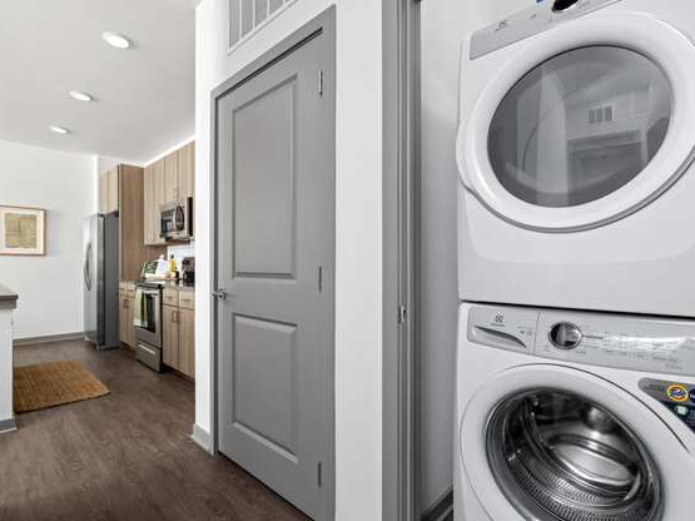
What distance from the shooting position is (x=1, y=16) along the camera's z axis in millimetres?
2303

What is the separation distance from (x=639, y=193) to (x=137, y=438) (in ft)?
8.69

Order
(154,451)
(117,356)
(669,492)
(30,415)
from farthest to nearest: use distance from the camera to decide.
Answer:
(117,356), (30,415), (154,451), (669,492)

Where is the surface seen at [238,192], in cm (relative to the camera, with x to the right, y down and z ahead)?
(-58, -36, 200)

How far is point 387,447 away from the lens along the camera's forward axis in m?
1.29

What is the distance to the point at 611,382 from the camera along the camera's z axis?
0.87 meters

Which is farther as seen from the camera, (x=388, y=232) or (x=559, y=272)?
(x=388, y=232)

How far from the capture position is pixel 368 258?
1371 millimetres

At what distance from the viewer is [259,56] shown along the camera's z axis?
6.01 feet

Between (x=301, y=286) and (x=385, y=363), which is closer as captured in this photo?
(x=385, y=363)

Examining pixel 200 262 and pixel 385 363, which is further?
pixel 200 262

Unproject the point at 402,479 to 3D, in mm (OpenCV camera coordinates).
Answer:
(176, 712, 1277)

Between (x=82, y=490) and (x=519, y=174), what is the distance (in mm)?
2259

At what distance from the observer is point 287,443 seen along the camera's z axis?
5.61 ft

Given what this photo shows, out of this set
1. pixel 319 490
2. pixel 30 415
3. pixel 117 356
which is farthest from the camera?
pixel 117 356

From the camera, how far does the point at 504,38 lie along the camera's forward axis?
3.53 feet

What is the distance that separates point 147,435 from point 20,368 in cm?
246

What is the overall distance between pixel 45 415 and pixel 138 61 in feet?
8.73

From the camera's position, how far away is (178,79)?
3157mm

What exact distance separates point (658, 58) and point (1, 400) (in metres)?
3.50

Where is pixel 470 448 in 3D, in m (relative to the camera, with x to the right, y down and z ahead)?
(0.33, 0.51, 1.06)

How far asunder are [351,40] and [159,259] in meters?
4.17

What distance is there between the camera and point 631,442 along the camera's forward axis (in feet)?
3.19
